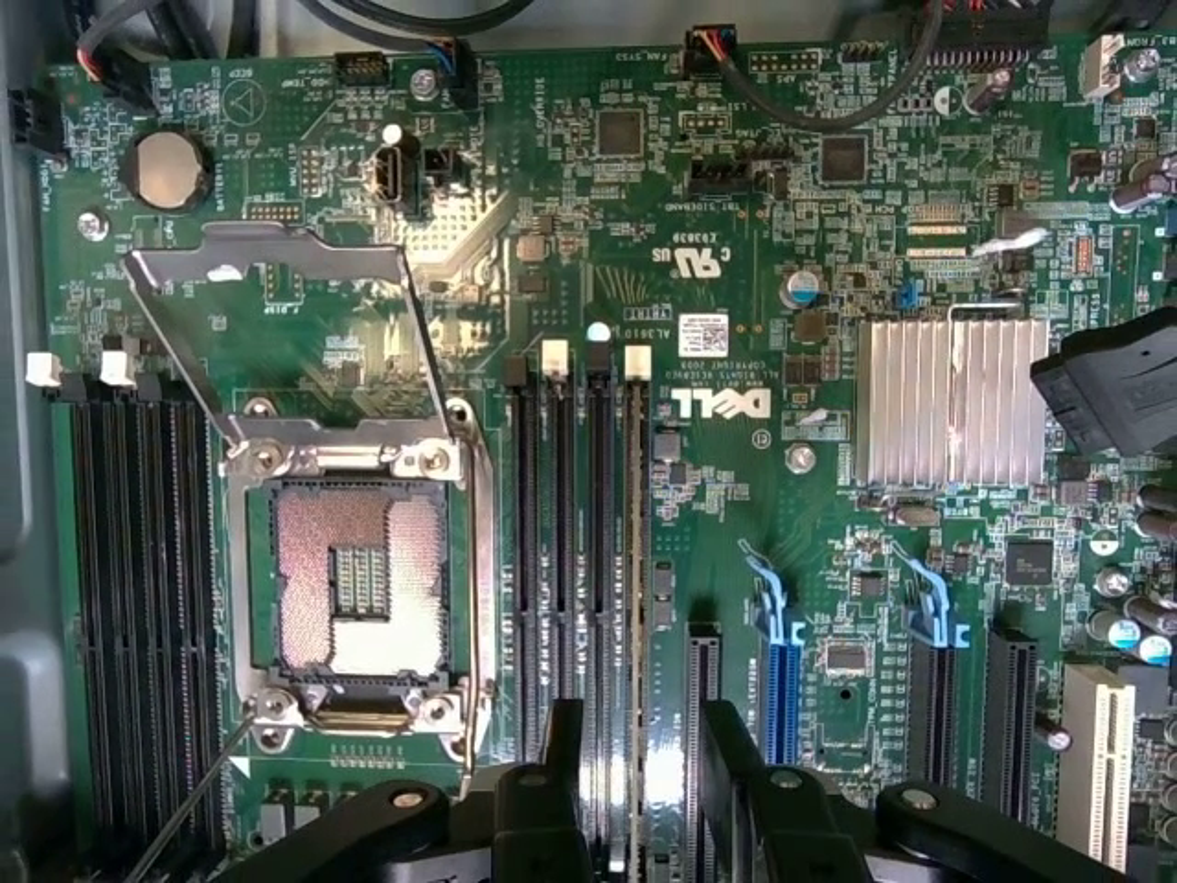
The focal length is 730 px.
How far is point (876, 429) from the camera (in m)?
0.18
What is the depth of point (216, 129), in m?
0.20
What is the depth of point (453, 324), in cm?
19.9
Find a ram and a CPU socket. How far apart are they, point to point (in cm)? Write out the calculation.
Ram: pixel (637, 552), depth ~ 19.8 cm
CPU socket: pixel (357, 578), depth ~ 20.4 cm
Difference across the image ~ 7.9 cm
Depth difference = 20.4 - 19.8 = 0.6 cm
Distance = sqrt(difference across the image**2 + depth difference**2) = sqrt(7.9**2 + 0.6**2) = 7.9 cm
